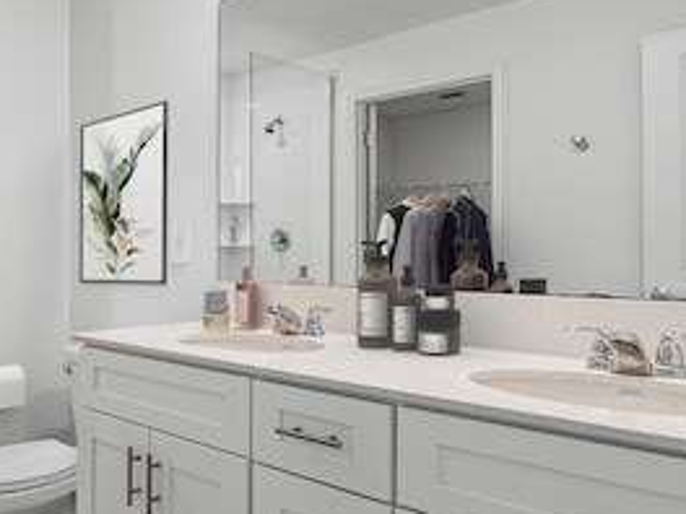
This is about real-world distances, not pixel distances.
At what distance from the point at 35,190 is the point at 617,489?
7.70 ft

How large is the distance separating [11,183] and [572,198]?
2005 mm

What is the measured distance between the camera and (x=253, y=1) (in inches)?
84.2

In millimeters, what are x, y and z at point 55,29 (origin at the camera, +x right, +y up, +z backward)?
(-1231, 978, -2686)

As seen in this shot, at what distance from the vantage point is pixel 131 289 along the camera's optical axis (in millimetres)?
2480

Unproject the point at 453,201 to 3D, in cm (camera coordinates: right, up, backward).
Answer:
(23, 13, -178)

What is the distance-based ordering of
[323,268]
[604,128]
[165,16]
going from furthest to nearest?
1. [165,16]
2. [323,268]
3. [604,128]

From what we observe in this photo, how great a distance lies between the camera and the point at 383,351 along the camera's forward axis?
167cm

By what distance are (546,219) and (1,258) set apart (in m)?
1.95

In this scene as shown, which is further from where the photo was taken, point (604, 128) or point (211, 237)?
point (211, 237)

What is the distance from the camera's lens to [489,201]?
174 cm

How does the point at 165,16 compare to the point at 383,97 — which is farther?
the point at 165,16

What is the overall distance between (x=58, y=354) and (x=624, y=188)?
2.13 meters

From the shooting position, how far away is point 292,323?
1.95 m

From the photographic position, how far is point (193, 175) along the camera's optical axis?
2.29 meters

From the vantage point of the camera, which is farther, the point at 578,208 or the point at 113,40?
the point at 113,40

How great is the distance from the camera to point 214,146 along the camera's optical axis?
2.24 metres

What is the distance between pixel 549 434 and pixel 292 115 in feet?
4.29

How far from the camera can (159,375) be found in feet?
4.99

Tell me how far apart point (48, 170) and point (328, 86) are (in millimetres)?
1356

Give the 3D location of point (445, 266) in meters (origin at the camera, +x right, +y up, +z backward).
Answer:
(0.22, -0.03, -1.79)

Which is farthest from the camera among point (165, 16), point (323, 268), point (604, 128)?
point (165, 16)

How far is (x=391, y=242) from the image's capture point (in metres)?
1.87
